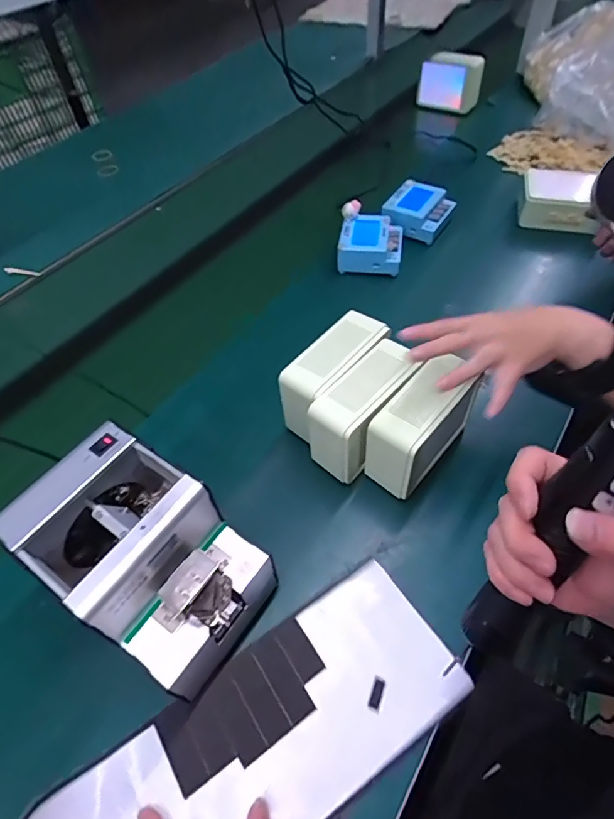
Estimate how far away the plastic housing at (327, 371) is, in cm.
54.7
